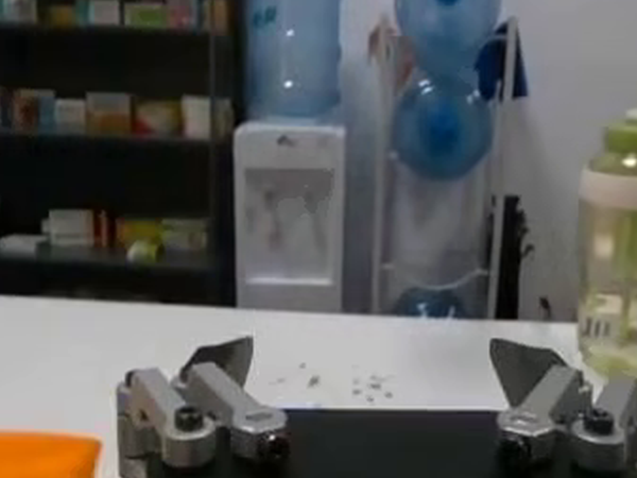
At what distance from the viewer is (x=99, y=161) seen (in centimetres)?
208.5

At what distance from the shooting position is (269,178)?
5.543 ft

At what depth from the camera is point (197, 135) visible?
1813mm

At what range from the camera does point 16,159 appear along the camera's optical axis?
83.12 inches

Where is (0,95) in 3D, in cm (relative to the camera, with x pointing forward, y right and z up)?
(201.4, -102.7, 46.7)

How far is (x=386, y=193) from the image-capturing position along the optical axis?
2.032 m

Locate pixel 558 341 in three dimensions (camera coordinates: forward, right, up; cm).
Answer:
(64.3, 25.2, -10.6)

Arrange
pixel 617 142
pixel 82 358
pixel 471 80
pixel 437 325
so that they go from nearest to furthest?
pixel 617 142 → pixel 82 358 → pixel 437 325 → pixel 471 80

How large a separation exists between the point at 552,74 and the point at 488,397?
1.609m

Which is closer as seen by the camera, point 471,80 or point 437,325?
point 437,325

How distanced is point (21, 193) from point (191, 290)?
2.206ft

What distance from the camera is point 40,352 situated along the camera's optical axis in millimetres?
623

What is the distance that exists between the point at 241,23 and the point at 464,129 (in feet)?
2.719

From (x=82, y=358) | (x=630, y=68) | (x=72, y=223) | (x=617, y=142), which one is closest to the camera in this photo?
(x=617, y=142)

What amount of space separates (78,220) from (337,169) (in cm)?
92.1

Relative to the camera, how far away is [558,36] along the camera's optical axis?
6.085ft

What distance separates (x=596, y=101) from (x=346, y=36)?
815mm

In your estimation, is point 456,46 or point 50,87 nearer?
point 456,46

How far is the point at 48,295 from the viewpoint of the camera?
2.136 meters

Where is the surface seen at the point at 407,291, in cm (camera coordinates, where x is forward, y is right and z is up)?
(190.9, 27.5, -16.1)

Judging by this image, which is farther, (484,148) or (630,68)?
(630,68)

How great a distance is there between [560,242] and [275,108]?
3.443 ft

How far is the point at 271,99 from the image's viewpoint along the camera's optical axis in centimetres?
172.0
